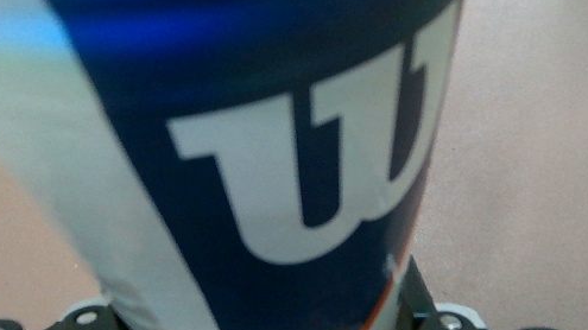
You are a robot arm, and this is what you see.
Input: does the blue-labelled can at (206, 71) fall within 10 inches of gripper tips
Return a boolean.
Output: true
